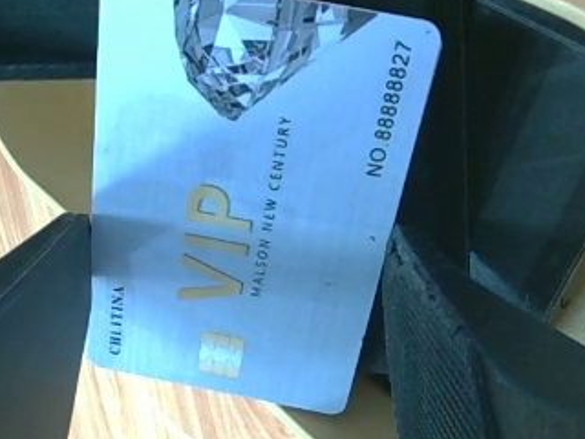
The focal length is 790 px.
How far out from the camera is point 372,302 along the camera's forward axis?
0.147 metres

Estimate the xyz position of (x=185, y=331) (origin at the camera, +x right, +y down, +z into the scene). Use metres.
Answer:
(-0.021, 0.021, 0.156)

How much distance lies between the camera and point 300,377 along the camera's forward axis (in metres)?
0.159

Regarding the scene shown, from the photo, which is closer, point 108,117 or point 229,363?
point 108,117

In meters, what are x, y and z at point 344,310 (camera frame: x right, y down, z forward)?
(0.009, 0.016, 0.149)

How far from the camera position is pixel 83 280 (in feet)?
0.447

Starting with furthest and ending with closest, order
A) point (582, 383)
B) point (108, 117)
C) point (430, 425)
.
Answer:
point (108, 117) → point (430, 425) → point (582, 383)

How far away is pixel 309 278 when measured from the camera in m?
0.146

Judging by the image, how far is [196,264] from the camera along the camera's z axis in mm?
146

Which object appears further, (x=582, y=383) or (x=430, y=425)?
(x=430, y=425)

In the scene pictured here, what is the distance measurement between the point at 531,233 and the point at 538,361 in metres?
0.062

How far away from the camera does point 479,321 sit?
0.095 m

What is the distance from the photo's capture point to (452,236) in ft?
0.481

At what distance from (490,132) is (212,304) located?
2.37 inches

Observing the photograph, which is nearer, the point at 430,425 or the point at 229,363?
the point at 430,425

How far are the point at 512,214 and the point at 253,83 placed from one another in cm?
5.3

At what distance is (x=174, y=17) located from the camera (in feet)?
0.399

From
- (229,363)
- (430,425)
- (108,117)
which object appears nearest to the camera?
(430,425)

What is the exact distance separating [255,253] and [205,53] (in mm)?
38

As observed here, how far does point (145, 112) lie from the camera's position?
13.1 centimetres

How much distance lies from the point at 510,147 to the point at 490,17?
0.90 inches

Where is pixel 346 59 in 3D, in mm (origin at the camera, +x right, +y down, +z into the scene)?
(8, -25, 123)
